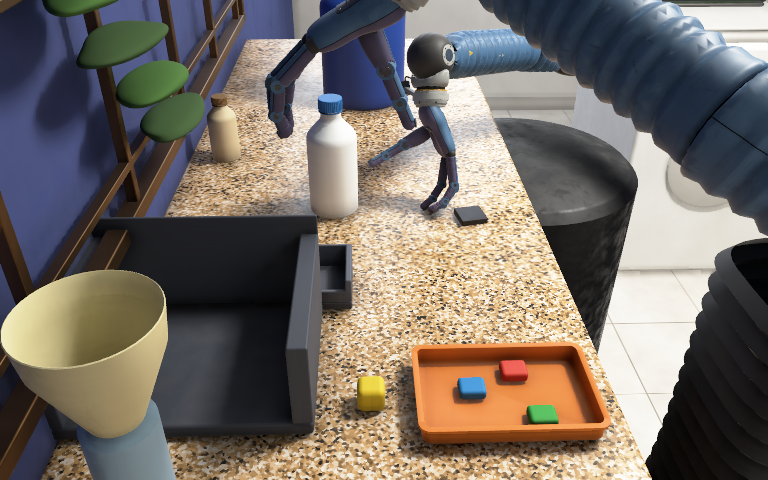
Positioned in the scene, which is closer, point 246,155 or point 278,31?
point 246,155

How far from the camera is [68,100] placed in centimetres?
85.2

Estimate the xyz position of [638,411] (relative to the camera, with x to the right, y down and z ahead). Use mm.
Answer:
(779, 525, 2045)

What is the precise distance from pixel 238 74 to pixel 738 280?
4.548ft

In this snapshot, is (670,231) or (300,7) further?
(300,7)

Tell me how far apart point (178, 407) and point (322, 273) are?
329mm

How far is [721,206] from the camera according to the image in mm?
2504

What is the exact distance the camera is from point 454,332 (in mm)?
971

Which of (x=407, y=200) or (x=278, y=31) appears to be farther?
(x=278, y=31)

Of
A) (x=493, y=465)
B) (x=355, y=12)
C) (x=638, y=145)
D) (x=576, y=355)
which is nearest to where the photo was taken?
(x=355, y=12)

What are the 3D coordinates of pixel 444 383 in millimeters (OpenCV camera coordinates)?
(80, 189, 879)

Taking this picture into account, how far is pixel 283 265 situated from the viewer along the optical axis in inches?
37.76

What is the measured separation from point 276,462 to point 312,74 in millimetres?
1340

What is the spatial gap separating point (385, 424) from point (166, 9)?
80.3cm

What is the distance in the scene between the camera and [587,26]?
0.506 metres

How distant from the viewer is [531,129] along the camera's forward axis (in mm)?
1657

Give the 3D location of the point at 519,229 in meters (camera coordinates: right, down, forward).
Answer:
(0.245, -0.019, 1.209)

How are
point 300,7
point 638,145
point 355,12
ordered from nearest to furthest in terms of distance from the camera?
point 355,12 → point 638,145 → point 300,7

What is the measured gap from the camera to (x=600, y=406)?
0.813 metres

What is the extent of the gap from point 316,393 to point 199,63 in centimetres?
97.8

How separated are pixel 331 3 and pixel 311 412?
1.078 metres

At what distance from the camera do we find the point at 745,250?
1204 millimetres

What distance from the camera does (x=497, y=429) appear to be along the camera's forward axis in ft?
2.566
